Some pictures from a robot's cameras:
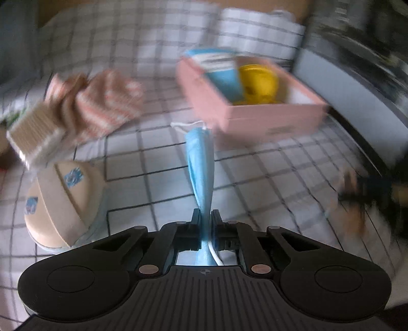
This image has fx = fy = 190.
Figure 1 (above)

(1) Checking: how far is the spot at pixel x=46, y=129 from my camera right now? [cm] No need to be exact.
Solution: 18 cm
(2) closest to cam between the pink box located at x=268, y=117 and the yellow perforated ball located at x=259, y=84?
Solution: The pink box
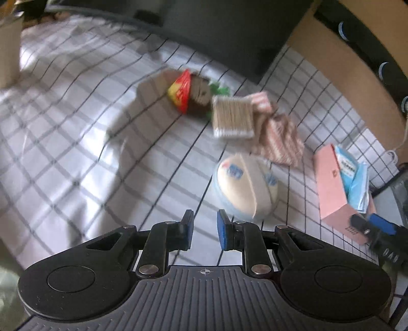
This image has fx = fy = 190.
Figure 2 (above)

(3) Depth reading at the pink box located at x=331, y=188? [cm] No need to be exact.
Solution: 33 cm
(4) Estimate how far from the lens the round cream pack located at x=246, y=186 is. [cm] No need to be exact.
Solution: 23 cm
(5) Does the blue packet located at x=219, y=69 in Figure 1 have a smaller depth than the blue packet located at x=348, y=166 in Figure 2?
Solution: Yes
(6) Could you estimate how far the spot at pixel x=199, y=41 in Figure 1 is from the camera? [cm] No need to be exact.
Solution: 34 cm
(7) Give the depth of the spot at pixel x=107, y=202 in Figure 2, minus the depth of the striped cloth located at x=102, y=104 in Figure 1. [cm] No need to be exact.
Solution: -5 cm
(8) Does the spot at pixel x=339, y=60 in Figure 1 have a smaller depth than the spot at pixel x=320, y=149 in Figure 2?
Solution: Yes
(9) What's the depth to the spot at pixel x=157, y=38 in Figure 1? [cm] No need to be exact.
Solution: 31 cm
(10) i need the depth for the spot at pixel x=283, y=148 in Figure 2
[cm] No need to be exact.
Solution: 34 cm
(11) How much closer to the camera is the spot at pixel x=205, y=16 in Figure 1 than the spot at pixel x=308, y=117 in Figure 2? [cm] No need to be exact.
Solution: 12 cm
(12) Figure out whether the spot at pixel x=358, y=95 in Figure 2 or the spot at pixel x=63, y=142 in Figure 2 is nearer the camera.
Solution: The spot at pixel x=63, y=142 in Figure 2
